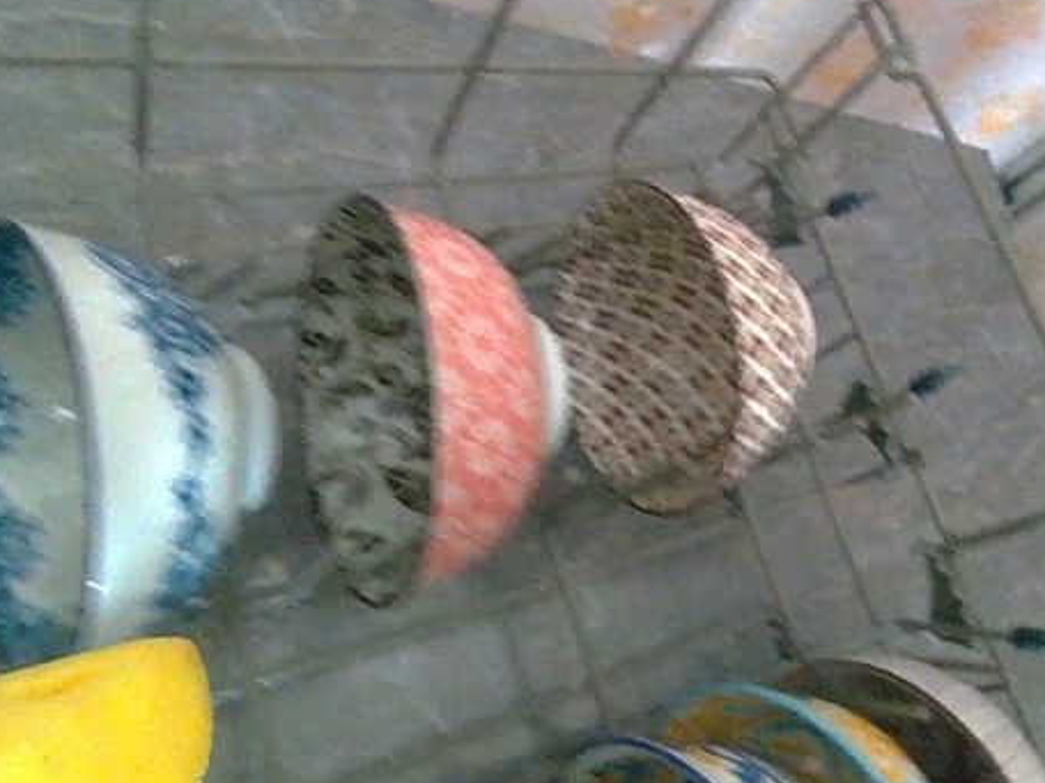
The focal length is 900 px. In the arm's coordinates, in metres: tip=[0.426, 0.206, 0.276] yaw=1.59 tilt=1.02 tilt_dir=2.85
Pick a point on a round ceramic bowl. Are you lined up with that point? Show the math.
Round ceramic bowl: at (111, 430)
Going straight down, the gripper lands at: (327, 779)
Error right in the image ≈ -0.071 m
Error up in the image ≈ 0.059 m
Image right, in the arm's axes = (cos(yaw), sin(yaw)) = (cos(1.59), sin(1.59)) = (-0.019, 1.000)
Image up, in the arm's axes = (-sin(yaw), cos(yaw)) = (-1.000, -0.019)
Move = error right × image right + error up × image up = -0.071 × (-0.019, 1.000) + 0.059 × (-1.000, -0.019) = (-0.058, -0.072) m
New position = tip + move = (0.426, 0.206) + (-0.058, -0.072) = (0.368, 0.134) m
Length of the move = √((-0.058)² + (-0.072)²) = 0.092 m
Lined up (within 0.02 m)? 0.092 ≥ 0.02, so no
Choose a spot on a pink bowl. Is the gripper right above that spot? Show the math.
Pink bowl: at (398, 315)
Going straight down, the gripper lands at: (327, 779)
Error right in the image ≈ -0.008 m, ignoring height (the point only appears right of the landing spot because of the viewpoint)
Error up in the image ≈ 0.138 m
Image right, in the arm's axes = (cos(yaw), sin(yaw)) = (cos(1.59), sin(1.59)) = (-0.019, 1.000)
Image up, in the arm's axes = (-sin(yaw), cos(yaw)) = (-1.000, -0.019)
Move = error right × image right + error up × image up = -0.008 × (-0.019, 1.000) + 0.138 × (-1.000, -0.019) = (-0.138, -0.011) m
New position = tip + move = (0.426, 0.206) + (-0.138, -0.011) = (0.288, 0.195) m
Length of the move = √((-0.138)² + (-0.011)²) = 0.138 m
Lined up (within 0.02 m)? 0.138 ≥ 0.02, so no
